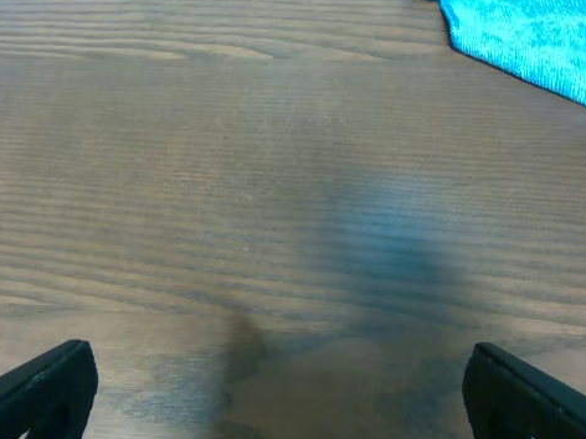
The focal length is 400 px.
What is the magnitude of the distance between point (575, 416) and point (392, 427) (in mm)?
115

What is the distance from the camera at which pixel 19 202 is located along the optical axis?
0.724 feet

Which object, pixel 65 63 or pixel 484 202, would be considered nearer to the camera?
pixel 484 202

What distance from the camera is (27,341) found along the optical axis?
0.18 metres

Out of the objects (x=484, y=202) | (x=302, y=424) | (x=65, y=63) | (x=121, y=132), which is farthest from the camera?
(x=65, y=63)

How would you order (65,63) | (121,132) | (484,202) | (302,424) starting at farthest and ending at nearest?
(65,63)
(121,132)
(484,202)
(302,424)

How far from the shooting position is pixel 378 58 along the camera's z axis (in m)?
0.27

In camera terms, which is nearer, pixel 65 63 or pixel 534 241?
pixel 534 241

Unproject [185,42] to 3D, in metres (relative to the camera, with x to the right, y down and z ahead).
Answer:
(-0.078, -0.127, 0.286)

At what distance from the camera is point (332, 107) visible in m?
0.25

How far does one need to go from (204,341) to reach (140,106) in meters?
0.16

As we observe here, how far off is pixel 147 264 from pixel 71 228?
0.165 ft

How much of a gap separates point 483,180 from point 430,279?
69 mm

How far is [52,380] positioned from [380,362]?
135 mm

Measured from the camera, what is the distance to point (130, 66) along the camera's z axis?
274 millimetres

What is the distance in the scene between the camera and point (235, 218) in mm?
213

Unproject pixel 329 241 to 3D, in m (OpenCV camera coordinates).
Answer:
(0.018, 0.011, 0.207)

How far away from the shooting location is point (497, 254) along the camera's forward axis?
0.20m

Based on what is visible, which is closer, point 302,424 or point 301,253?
point 302,424

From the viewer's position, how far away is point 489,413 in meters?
0.09

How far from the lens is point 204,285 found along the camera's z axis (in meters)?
0.20

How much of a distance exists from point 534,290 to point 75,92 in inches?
11.58

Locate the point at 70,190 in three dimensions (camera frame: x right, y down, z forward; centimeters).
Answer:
(-12.7, -1.7, 22.4)
